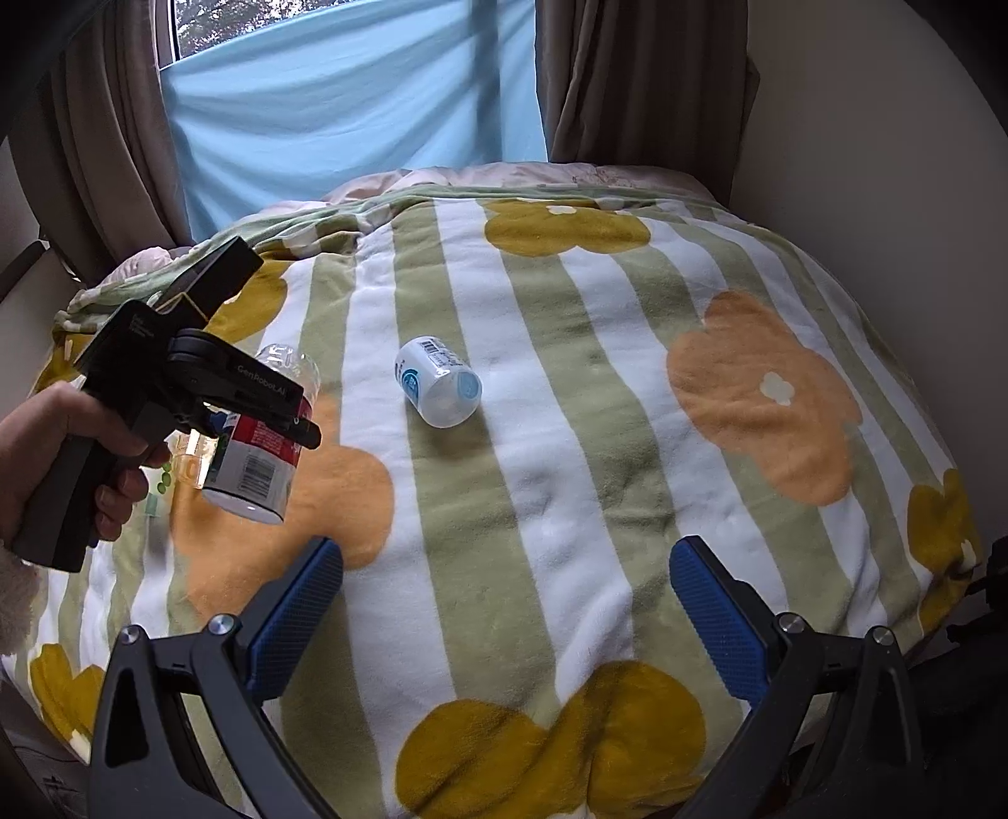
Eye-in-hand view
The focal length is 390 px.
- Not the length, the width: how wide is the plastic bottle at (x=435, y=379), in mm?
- about 55 millimetres
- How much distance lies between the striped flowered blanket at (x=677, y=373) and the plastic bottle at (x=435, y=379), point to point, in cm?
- about 24.4 centimetres
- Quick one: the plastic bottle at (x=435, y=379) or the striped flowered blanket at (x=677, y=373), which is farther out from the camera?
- the striped flowered blanket
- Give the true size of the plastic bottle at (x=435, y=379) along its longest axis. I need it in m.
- about 0.089 metres
